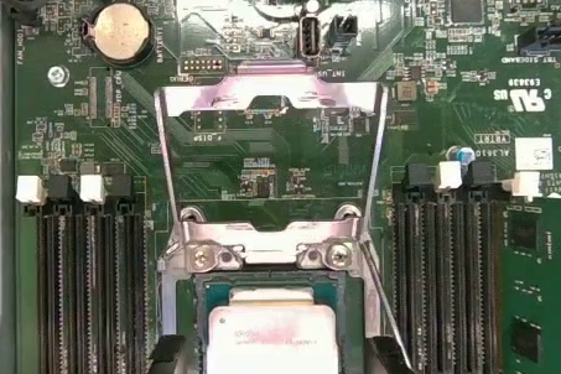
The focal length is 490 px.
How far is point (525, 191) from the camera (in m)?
0.15
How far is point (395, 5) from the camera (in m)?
0.17
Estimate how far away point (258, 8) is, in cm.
17.5
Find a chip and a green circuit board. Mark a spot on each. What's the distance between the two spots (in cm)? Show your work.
Chip: pixel (466, 1), depth ~ 17.5 cm
Green circuit board: pixel (495, 56), depth ~ 17.4 cm
Difference in the image plane ~ 2.2 cm
Depth difference = 17.5 - 17.4 = 0.1 cm
Total distance = sqrt(difference in the image plane**2 + depth difference**2) = sqrt(2.2**2 + 0.1**2) = 2.2 cm
